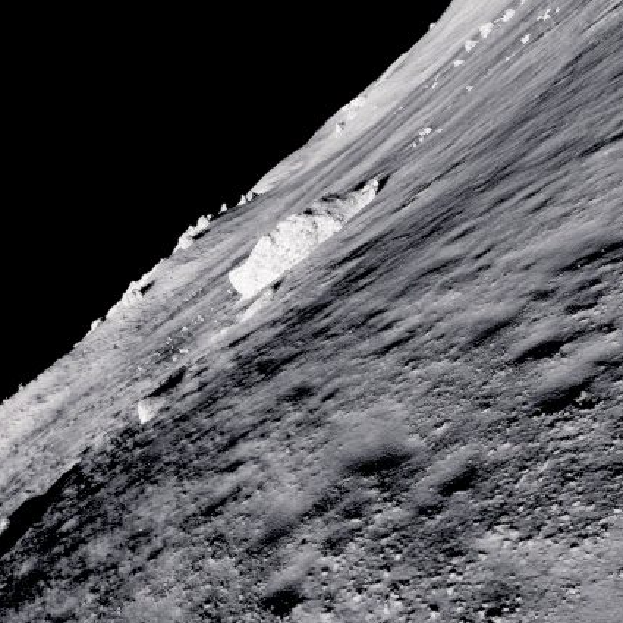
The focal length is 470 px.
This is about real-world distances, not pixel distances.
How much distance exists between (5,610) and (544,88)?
22.7 meters

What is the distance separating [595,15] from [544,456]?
81.1 ft

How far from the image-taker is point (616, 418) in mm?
3965

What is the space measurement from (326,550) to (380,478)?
3.48 ft

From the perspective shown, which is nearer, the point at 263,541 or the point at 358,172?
the point at 263,541

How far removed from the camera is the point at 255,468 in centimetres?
799

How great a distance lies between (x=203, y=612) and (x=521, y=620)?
4115 mm

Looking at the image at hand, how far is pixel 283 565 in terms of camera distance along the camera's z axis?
17.3 feet

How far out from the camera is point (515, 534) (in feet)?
11.9

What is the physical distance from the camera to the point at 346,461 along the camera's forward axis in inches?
248

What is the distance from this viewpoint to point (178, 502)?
29.5ft

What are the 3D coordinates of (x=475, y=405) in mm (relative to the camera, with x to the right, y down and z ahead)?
(1956, 1140, 5486)

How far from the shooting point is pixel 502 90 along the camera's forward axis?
24.7m

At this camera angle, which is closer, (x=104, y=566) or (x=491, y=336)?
(x=491, y=336)

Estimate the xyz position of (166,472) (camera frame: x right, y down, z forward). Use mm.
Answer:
(-3521, 3934, 10945)

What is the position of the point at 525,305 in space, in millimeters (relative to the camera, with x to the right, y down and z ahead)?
(3002, -45, 6640)

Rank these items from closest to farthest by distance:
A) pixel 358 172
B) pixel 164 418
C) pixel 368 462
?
pixel 368 462 < pixel 164 418 < pixel 358 172

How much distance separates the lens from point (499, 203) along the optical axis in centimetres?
1124

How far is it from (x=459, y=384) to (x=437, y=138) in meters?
24.9

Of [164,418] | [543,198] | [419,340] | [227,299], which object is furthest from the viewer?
[227,299]

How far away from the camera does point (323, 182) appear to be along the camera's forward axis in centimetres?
6065

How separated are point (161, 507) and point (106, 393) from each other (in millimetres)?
33353
